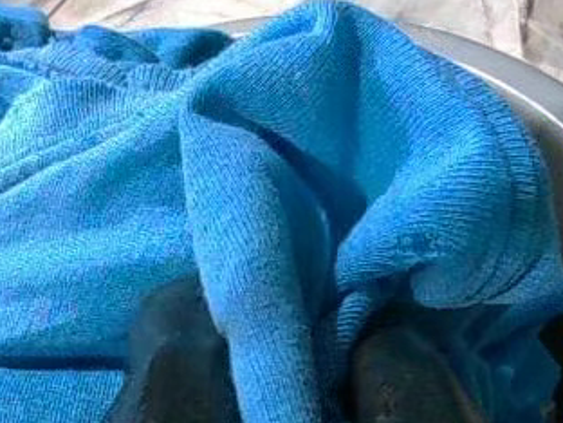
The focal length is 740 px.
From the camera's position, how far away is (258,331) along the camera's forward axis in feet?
0.24

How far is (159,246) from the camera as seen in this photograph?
0.327 ft

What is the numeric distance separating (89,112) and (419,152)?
0.199 ft

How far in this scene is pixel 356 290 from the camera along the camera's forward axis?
0.282ft

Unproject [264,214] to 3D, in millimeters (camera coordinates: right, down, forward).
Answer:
(-2, 0, 82)

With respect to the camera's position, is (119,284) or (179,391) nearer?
(179,391)

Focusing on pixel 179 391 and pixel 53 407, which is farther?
pixel 53 407

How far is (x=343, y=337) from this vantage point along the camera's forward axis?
0.08 meters

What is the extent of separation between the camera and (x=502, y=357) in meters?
0.12

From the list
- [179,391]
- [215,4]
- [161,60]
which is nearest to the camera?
[179,391]

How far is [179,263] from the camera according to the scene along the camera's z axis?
0.321 ft

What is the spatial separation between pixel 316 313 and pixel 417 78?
0.107ft

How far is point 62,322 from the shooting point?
0.10 metres

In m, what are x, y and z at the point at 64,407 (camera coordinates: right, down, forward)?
(-0.031, 0.028, 0.100)

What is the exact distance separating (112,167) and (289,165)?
1.11 inches

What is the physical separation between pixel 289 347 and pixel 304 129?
0.119 ft

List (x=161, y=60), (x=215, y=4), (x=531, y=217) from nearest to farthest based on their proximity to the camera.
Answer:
(x=531, y=217)
(x=161, y=60)
(x=215, y=4)

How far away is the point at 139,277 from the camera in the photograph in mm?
100

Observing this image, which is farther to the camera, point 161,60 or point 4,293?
point 161,60

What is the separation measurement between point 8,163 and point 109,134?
1.9cm

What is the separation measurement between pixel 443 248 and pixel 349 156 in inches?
0.86

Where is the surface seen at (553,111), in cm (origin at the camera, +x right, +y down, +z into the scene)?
(7.0, -2.6, 19.9)

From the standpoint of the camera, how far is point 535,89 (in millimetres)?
205
